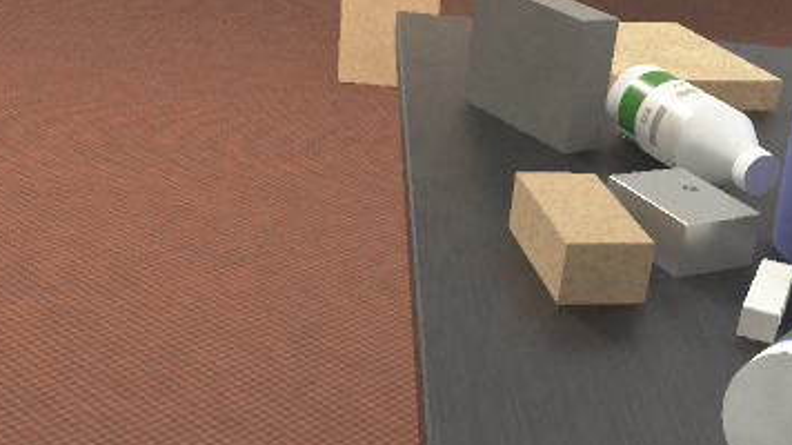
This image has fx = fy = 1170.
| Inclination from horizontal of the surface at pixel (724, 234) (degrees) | 90 |
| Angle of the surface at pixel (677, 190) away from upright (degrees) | 89 |
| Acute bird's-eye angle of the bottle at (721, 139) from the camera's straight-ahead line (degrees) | 24 |
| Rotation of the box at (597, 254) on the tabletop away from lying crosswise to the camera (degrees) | 80 |
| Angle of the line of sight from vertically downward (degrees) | 67 |
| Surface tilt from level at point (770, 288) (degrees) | 0 |
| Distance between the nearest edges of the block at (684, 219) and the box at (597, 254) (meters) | 0.012 |
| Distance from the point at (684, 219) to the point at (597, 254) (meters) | 0.079 |
